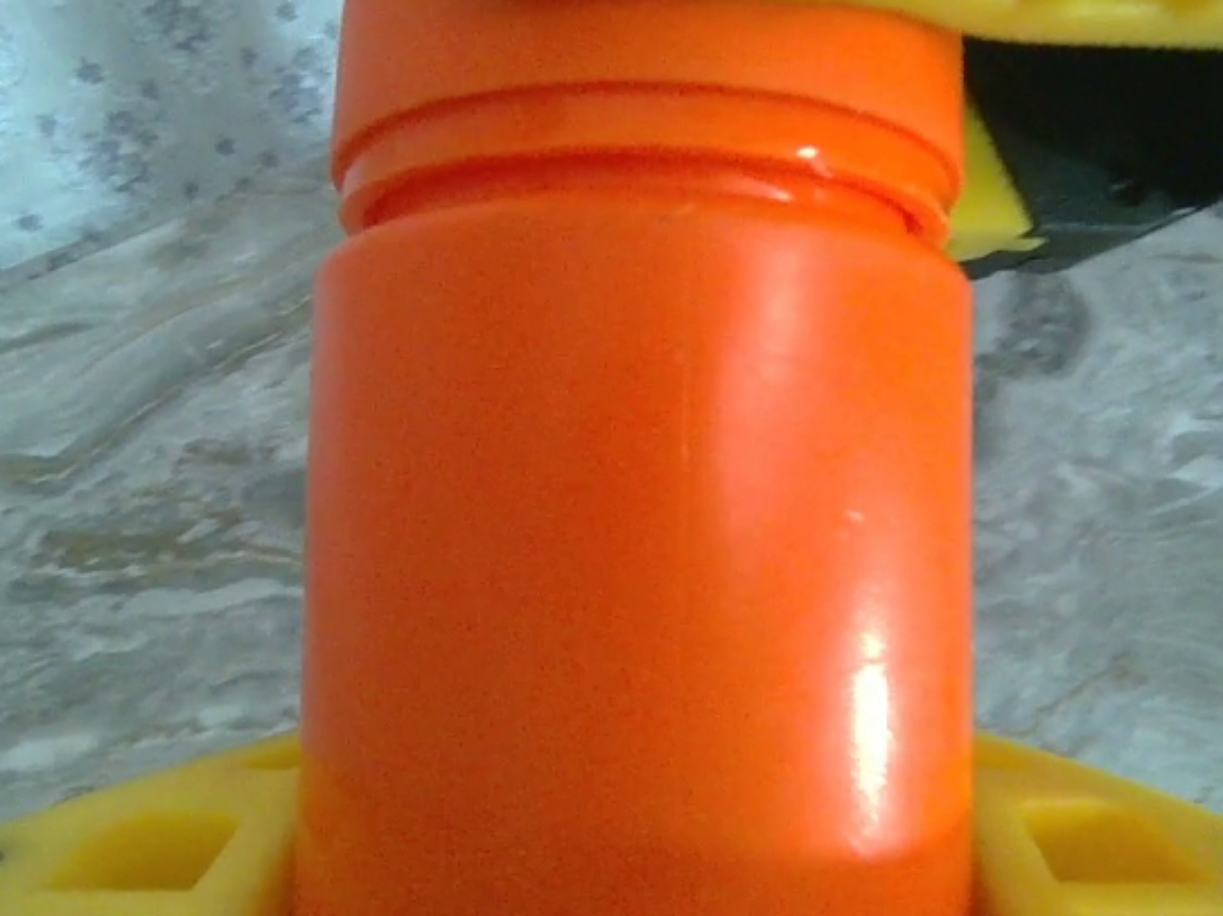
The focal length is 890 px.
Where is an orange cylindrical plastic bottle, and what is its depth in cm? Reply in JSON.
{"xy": [635, 709], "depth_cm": 5.3}
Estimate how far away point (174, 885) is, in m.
0.068
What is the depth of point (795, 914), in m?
0.054
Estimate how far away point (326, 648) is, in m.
0.062
